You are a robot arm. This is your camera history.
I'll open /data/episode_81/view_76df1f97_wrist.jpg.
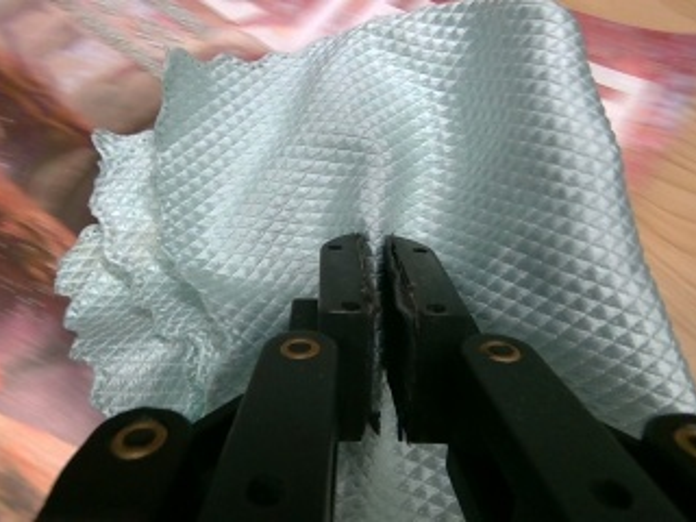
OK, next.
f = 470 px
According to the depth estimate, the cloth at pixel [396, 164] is 10.7 cm from the camera.
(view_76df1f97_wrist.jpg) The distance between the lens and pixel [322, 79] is 11.0 cm.
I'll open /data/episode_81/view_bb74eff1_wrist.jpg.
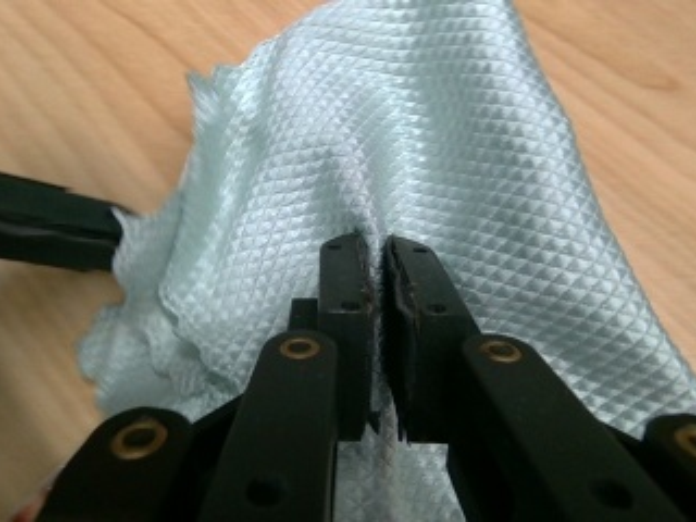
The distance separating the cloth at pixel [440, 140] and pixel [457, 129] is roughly 0.4 cm.
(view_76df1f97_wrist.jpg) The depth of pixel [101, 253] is 10.1 cm.
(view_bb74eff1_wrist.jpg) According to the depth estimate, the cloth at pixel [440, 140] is 10.5 cm from the camera.
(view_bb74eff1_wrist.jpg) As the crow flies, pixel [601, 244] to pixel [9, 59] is 16.5 cm.
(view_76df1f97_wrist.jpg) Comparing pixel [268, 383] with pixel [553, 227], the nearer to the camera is pixel [268, 383].
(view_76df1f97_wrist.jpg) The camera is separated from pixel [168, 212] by 10.2 cm.
